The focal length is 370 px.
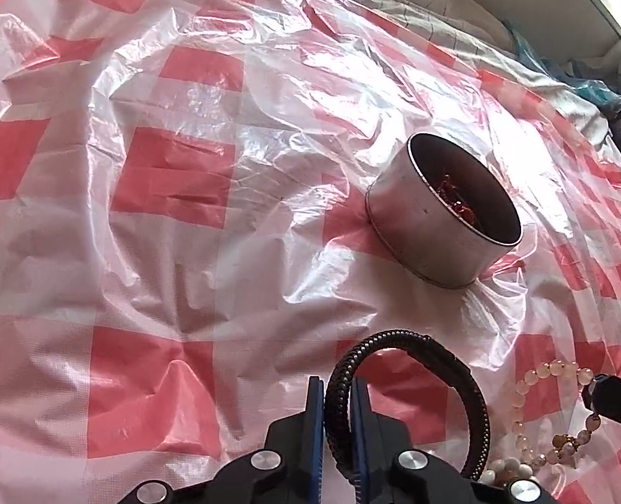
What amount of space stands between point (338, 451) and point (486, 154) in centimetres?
35.3

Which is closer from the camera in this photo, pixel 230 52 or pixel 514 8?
pixel 230 52

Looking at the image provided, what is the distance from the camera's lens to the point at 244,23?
0.308 m

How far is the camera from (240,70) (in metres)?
0.244

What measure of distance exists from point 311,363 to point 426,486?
0.093 m

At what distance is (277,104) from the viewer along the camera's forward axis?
0.780 feet

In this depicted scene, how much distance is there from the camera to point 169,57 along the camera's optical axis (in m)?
0.219

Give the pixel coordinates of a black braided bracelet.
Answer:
(454,370)

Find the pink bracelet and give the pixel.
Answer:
(544, 376)

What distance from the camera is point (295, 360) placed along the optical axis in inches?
5.97

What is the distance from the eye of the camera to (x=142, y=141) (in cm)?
17.2

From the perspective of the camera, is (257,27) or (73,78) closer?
(73,78)

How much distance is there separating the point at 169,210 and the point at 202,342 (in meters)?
0.063

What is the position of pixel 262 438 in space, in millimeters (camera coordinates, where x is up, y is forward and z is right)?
(-72, 129, -20)

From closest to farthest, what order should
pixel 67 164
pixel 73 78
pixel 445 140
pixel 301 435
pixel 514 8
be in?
pixel 301 435 < pixel 67 164 < pixel 73 78 < pixel 445 140 < pixel 514 8

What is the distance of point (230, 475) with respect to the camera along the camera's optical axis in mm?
69

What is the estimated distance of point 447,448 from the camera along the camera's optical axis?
153 millimetres

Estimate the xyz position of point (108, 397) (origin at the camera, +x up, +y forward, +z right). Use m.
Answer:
(-0.052, 0.116, -0.077)

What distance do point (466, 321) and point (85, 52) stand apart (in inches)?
11.95

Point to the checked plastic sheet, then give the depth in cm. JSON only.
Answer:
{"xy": [155, 241], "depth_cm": 15.5}
